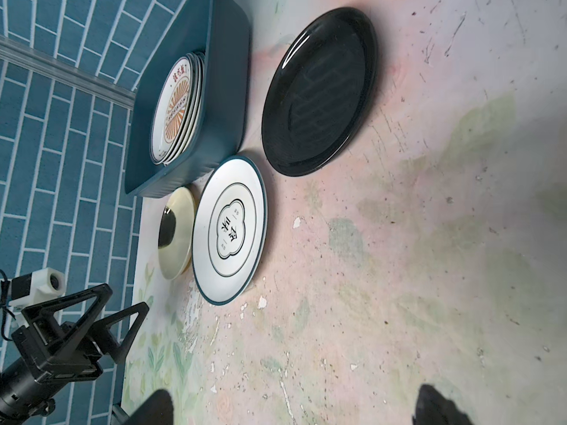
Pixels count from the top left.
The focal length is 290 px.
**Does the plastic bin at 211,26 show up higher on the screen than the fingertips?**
Yes.

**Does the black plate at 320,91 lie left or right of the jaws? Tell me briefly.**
Right for the black plate at 320,91.

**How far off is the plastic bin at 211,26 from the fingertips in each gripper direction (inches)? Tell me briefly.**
3.5 inches to the left, 5.6 inches up and 14.4 inches forward, gripper frame.

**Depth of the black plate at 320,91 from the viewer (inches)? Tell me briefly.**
That's 11.7 inches.

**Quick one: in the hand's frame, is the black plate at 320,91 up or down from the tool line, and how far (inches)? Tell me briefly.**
Approximately 3.0 inches up.

